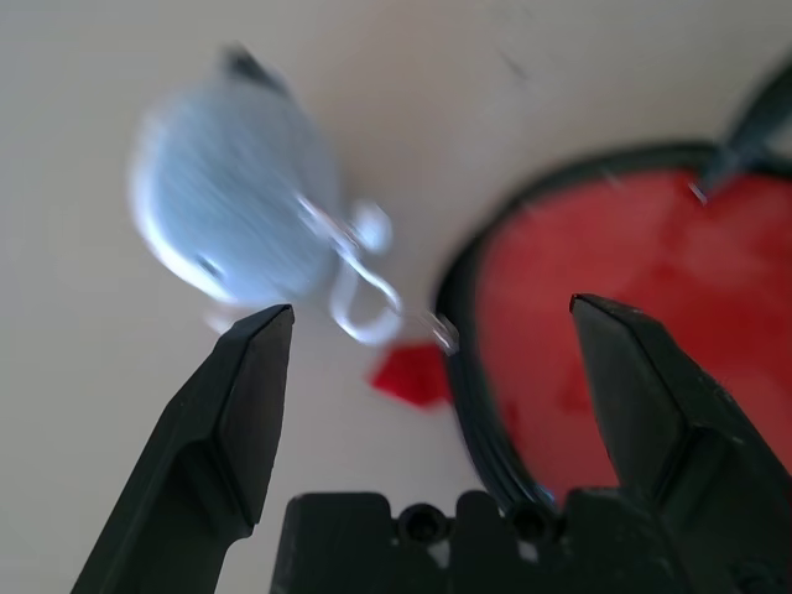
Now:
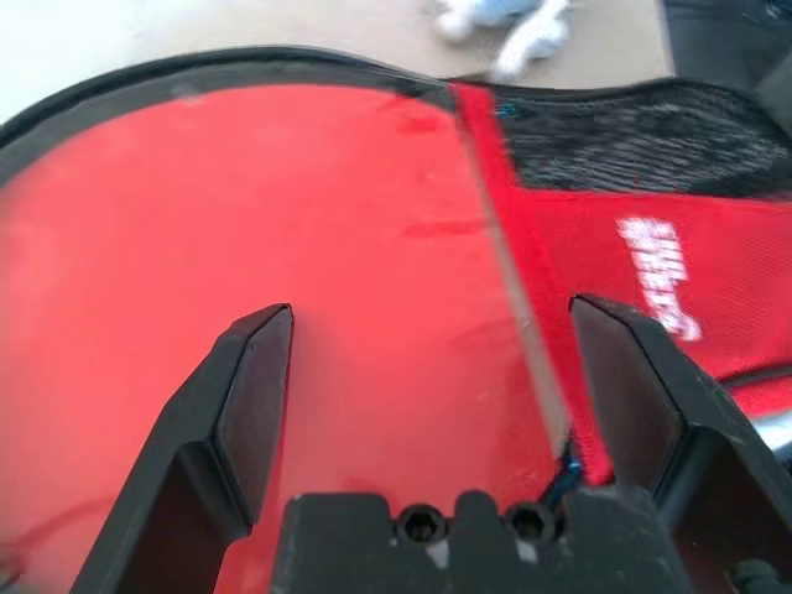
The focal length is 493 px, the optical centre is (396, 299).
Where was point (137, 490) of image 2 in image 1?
on the gripper
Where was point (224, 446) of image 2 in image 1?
on the gripper
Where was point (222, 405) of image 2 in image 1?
on the gripper
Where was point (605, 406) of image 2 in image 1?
on the gripper
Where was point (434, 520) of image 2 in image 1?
on the gripper
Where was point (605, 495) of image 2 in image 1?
on the gripper
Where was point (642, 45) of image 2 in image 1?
out of view
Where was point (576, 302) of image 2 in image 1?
on the gripper
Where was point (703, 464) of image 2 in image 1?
on the gripper
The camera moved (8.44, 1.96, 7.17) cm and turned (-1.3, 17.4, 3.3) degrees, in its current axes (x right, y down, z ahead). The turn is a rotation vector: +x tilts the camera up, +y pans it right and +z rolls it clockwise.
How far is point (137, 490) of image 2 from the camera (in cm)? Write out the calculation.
Same point in image 1: it moves with the camera, so can't triangulate
Estimated depth ≈ 6.7 cm
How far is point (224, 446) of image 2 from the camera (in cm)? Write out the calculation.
Same point in image 1: it moves with the camera, so can't triangulate
Estimated depth ≈ 7.8 cm
